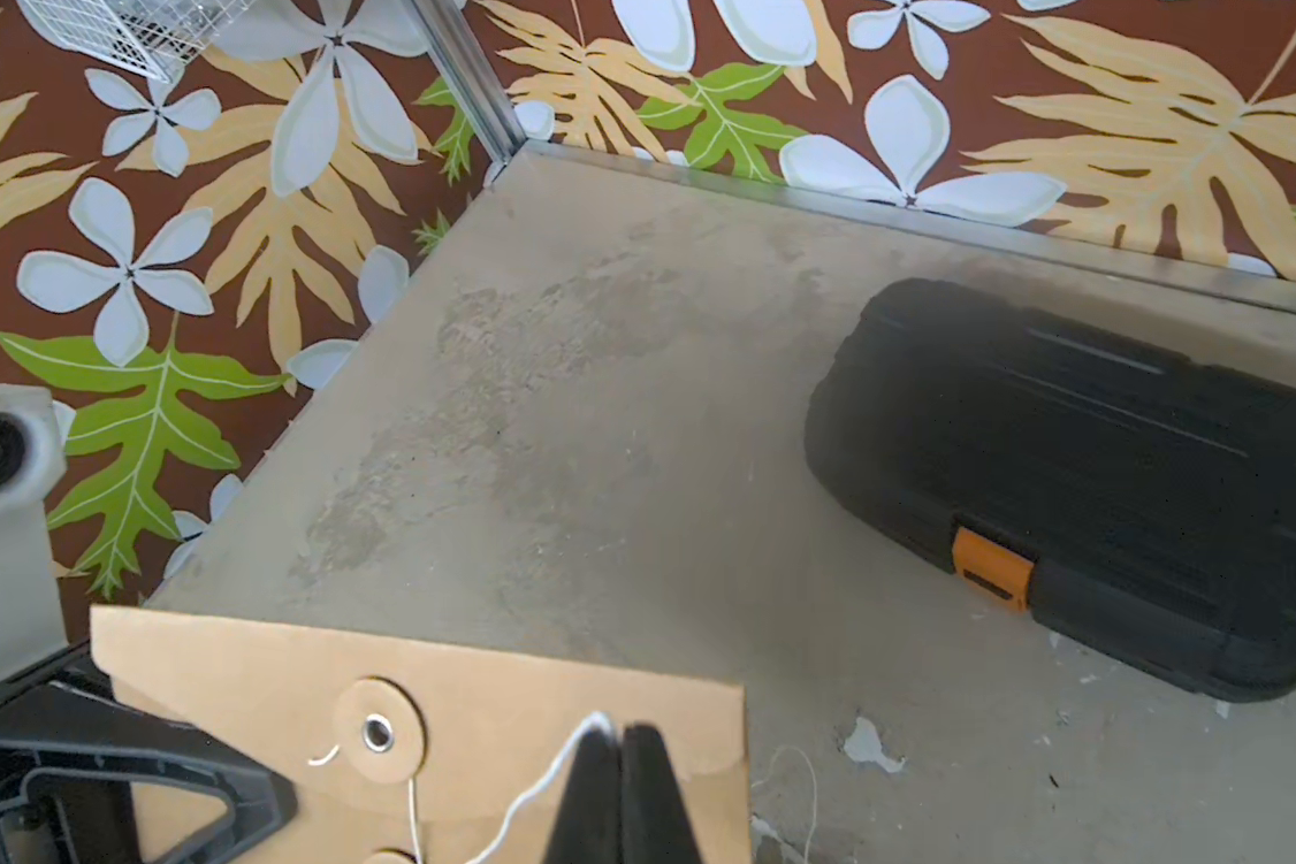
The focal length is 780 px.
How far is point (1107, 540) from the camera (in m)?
0.368
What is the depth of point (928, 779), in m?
0.398
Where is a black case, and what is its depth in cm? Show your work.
Position in the image: (1182, 488)
Opposite edges: (1031, 611), (1145, 344)
Apparent span = sqrt((1145 - 1031)**2 + (611 - 344)**2) = 290 px
Actual span ~ 14.6 cm
Depth = focal length * actual span / apparent span = 780 * 14.6 / 290 = 39.3 cm
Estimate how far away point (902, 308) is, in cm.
48.6
